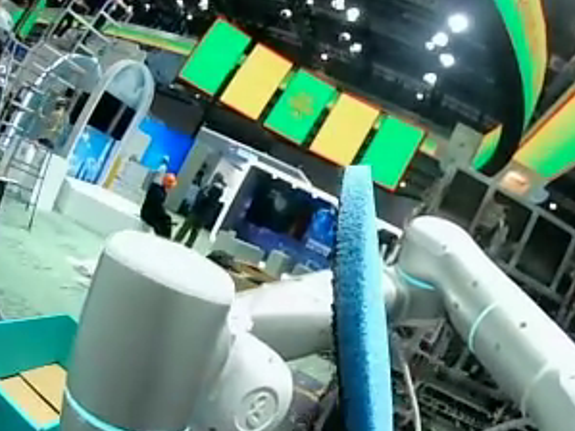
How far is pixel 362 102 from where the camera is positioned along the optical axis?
6.998 metres

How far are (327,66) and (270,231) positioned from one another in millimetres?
3369

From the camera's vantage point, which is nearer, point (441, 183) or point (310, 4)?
point (441, 183)

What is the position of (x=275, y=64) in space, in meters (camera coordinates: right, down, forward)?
(-0.339, -2.752, 7.127)

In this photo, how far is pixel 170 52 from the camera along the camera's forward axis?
25.066 ft

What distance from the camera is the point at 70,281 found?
134.76 inches

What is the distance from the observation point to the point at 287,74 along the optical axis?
7.137 metres

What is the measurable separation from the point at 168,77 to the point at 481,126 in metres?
5.930

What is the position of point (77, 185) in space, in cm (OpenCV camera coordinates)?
(-318.2, -59.4, 556.3)

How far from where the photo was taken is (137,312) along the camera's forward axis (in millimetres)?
222

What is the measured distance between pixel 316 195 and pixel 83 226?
371.5 centimetres

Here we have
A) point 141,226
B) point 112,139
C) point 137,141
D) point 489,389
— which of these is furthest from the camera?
point 137,141

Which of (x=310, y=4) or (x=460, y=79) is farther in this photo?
(x=310, y=4)

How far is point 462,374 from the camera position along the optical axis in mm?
2153

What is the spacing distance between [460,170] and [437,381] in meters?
1.309

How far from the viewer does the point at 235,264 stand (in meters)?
3.684

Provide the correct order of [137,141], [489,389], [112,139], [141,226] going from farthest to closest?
[137,141] > [112,139] > [141,226] > [489,389]

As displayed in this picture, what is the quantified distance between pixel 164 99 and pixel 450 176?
6.600 meters

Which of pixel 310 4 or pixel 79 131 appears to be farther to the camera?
pixel 310 4

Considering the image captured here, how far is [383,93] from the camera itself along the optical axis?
7324 mm

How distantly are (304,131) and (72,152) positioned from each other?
153.79 inches

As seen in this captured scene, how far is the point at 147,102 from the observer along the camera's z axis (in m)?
6.484

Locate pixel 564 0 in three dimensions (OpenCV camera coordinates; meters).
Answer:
(3.035, -2.896, 3.674)
